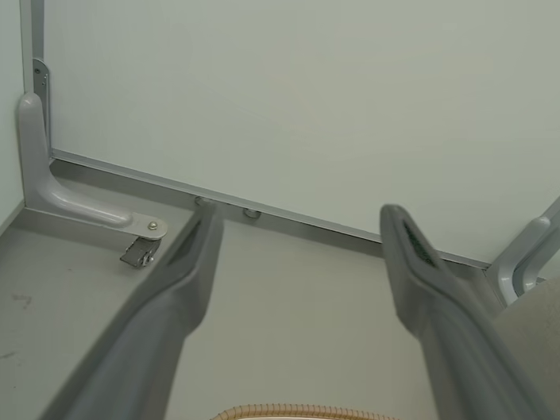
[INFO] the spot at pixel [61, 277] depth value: 59.6 centimeters
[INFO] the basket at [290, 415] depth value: 41.2 centimeters
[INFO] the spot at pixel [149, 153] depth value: 67.6 centimeters
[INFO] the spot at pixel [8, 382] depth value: 47.3 centimeters
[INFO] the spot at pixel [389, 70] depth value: 57.9 centimeters
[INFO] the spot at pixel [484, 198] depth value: 74.1 centimeters
